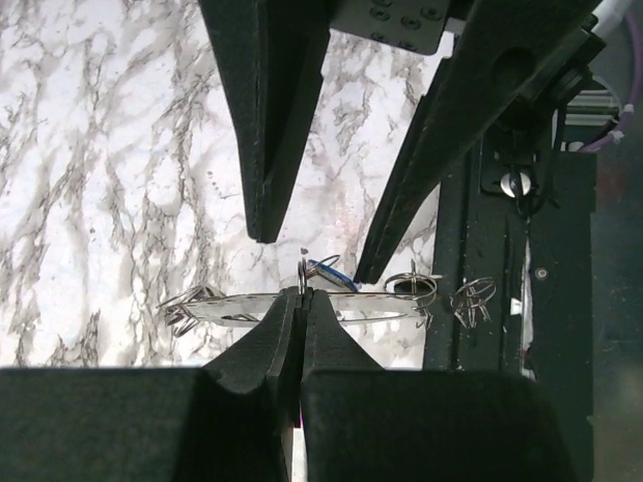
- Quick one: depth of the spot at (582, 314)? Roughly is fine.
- About 39 cm.
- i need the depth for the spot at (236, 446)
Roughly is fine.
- 5 cm.
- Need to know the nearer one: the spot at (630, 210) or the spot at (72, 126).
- The spot at (630, 210) is closest.
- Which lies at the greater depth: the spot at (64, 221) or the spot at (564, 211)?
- I think the spot at (64, 221).
